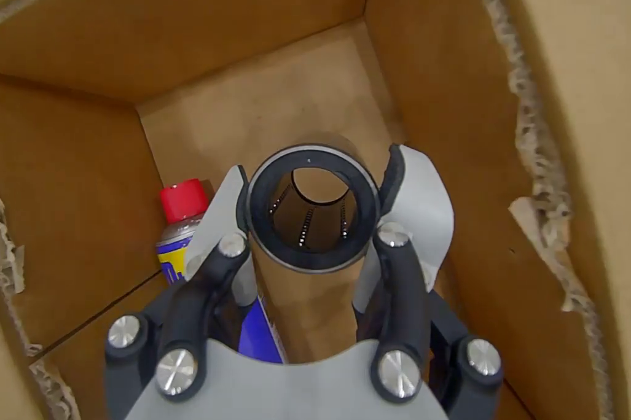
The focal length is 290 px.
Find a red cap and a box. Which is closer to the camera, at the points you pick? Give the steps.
Red cap: pixel (184, 201), depth ≈ 21.4 cm
Box: pixel (238, 13), depth ≈ 17.7 cm
Depths: 17.7 < 21.4
Closer: box
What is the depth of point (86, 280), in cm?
16.0
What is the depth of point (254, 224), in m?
0.112
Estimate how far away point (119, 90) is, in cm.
21.9
